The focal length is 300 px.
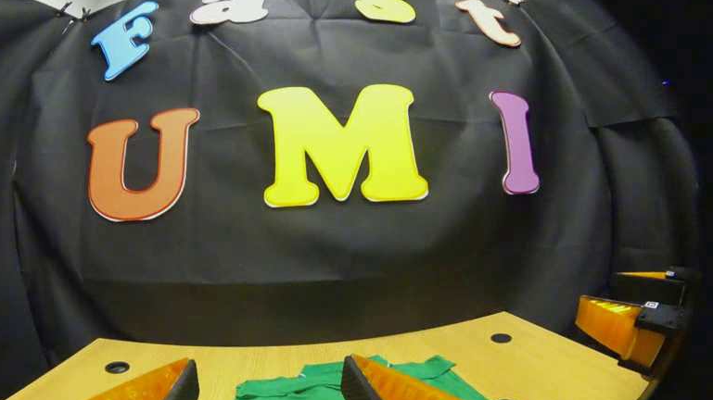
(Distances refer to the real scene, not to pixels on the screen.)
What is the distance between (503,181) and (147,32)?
103.9 cm

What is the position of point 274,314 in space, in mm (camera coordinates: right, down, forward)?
(-159, 264, 544)

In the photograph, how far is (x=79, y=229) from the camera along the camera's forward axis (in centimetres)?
45.0

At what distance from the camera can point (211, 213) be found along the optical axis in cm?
54.0

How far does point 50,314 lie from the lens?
1.270 feet

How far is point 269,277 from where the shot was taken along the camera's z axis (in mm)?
543

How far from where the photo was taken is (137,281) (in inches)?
18.77

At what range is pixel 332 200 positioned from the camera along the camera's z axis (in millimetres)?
594

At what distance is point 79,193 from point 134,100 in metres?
0.299

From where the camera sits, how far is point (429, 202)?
623 mm

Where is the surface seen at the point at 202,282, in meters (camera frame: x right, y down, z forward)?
(-0.304, 0.186, 0.512)

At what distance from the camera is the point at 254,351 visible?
50.8 centimetres

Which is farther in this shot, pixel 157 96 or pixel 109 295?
pixel 157 96

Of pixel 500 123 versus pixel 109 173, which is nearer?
pixel 109 173

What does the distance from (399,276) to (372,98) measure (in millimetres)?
440

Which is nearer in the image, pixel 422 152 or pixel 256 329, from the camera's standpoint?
pixel 256 329

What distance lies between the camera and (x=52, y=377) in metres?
0.214

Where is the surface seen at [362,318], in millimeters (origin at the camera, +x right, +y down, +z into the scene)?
(22, 284, 589)

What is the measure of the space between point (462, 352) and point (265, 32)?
933 millimetres

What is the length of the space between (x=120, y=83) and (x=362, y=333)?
934 mm

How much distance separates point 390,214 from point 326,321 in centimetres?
28.6
